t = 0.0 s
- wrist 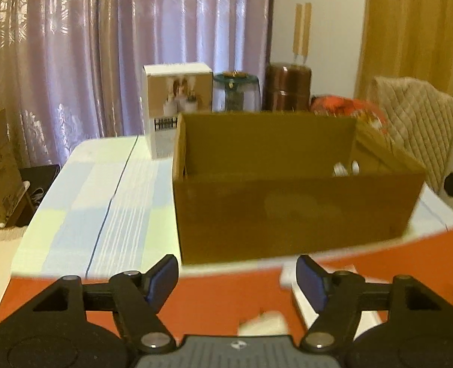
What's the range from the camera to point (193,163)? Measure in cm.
About 48.9cm.
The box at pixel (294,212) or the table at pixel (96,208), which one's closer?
The box.
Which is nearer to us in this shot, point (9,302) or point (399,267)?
Point (9,302).
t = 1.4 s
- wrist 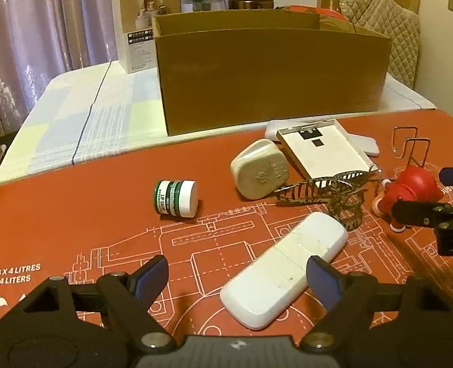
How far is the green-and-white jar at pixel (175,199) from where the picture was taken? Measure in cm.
About 22.4cm.
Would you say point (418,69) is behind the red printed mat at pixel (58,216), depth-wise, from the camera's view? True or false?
True.
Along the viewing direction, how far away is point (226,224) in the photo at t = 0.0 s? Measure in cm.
About 30.2cm.
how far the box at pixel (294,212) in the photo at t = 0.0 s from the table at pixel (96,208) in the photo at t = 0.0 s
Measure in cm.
About 31.6cm.
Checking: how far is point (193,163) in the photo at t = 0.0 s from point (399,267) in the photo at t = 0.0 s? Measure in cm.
About 37.5cm.
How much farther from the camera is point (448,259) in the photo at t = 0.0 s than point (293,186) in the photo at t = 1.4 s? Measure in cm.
8.2cm.
